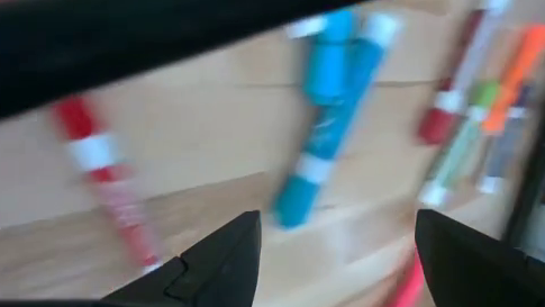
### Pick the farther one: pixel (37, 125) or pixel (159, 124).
Pixel (159, 124).

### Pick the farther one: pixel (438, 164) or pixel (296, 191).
Pixel (438, 164).

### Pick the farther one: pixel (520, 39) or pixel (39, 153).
Pixel (520, 39).

